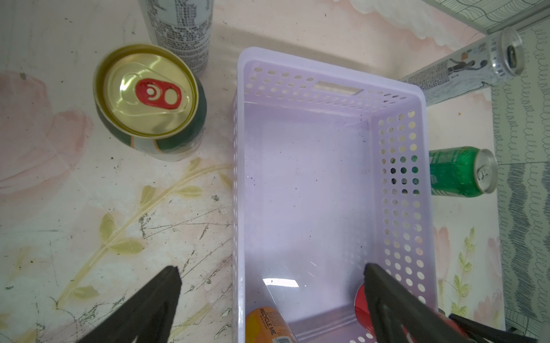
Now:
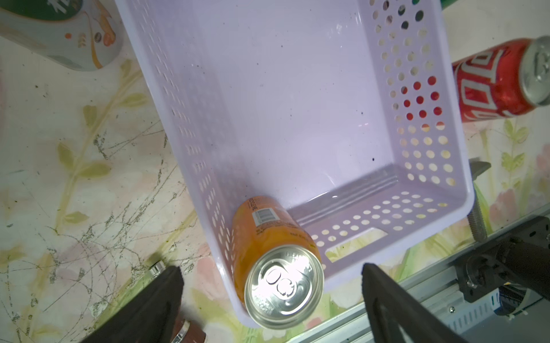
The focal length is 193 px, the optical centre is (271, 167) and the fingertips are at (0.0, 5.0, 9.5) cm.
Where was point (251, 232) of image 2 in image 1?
out of view
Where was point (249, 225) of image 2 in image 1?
out of view
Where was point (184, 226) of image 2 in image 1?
[189, 322]
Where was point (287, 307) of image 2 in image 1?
out of view
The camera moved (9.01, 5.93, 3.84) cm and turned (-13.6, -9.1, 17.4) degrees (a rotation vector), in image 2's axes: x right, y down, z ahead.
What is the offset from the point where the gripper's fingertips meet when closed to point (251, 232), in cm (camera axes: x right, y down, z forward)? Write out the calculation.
Same point in image 1: out of view, so can't triangulate
Depth by eye ≈ 14.4 cm
Right of the camera ≈ -1.5 cm
Down from the camera ≈ 4.5 cm
From the fingertips = (right, down, depth) - fingertips = (-1.5, 4.5, 14.4) - (0.0, 5.0, 9.5) = (-1.5, -0.5, 4.9) cm
Between the fingers? no
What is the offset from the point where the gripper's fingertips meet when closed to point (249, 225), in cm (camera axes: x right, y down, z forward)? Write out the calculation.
Same point in image 1: out of view, so can't triangulate
Depth by eye ≈ 15.6 cm
Right of the camera ≈ -1.7 cm
Down from the camera ≈ 4.4 cm
From the fingertips = (right, down, depth) - fingertips = (-1.7, 4.4, 15.6) - (0.0, 5.0, 9.5) = (-1.7, -0.6, 6.1) cm
Between the fingers? no
